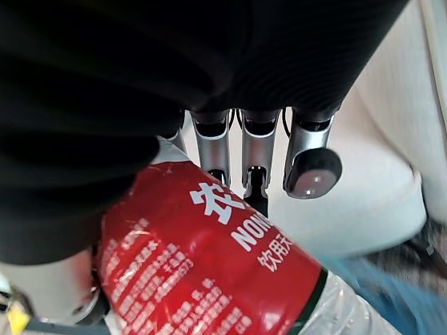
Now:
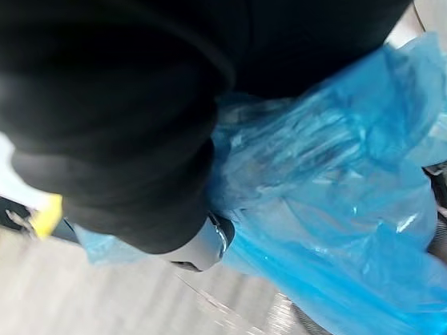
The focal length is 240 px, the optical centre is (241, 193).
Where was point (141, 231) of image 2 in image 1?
on the gripper
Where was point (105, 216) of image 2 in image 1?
on the gripper
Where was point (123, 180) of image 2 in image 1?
on the gripper
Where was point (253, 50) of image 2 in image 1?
on the gripper
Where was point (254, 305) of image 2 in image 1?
out of view
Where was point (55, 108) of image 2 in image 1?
on the gripper
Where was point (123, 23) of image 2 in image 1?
on the gripper
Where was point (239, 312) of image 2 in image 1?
out of view
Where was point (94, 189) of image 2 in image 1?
on the gripper
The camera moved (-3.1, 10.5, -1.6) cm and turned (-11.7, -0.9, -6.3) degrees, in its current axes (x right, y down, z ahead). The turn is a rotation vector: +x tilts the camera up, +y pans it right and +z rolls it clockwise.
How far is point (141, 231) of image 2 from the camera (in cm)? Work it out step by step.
Match in image 1: it moves with the camera, so can't triangulate
Estimated depth ≈ 7.9 cm
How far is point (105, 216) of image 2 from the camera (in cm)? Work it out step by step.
Match in image 1: it moves with the camera, so can't triangulate
Estimated depth ≈ 7.0 cm
